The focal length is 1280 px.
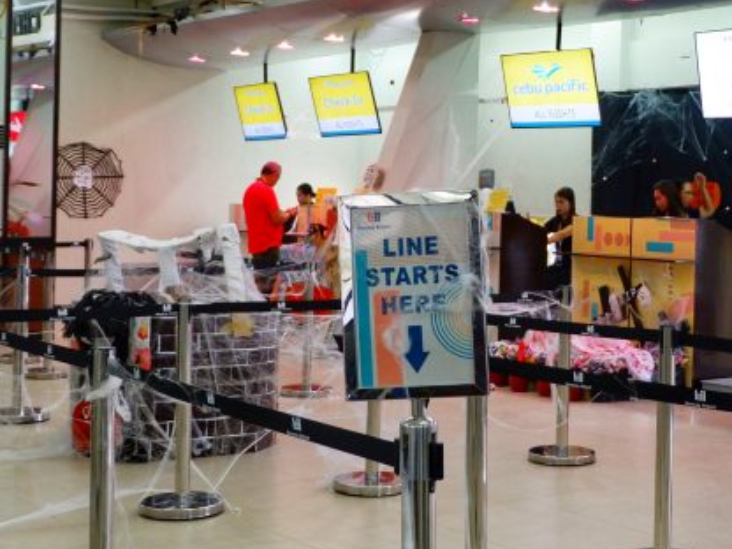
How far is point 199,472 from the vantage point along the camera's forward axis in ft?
21.6

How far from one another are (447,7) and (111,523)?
815 cm

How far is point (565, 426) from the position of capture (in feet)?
22.9

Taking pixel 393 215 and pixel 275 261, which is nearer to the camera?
pixel 393 215

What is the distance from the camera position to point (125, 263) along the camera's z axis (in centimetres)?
752

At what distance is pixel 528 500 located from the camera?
602cm

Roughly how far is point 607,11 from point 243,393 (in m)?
5.24

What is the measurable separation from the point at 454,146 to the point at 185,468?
7558 mm

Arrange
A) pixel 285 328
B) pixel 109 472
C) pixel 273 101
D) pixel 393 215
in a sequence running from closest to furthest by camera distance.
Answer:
pixel 393 215
pixel 109 472
pixel 285 328
pixel 273 101

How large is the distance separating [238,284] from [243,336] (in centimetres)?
29

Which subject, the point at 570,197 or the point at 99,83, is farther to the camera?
the point at 99,83

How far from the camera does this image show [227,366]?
7113 mm

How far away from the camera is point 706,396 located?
3747mm

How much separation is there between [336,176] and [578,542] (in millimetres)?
13795

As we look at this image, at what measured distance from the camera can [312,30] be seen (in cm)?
1353

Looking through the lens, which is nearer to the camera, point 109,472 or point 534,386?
point 109,472

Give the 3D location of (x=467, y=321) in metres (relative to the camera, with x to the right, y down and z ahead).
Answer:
(0.23, 0.11, 2.93)

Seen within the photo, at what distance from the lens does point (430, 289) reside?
290cm

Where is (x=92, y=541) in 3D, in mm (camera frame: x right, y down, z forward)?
(-766, 756, 3846)

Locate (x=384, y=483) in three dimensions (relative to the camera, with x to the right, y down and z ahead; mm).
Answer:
(97, 990, 6204)

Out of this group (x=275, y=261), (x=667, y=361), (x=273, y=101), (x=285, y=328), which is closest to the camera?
(x=667, y=361)

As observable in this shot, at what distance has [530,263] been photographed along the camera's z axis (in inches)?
407

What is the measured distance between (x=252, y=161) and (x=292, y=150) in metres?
0.58
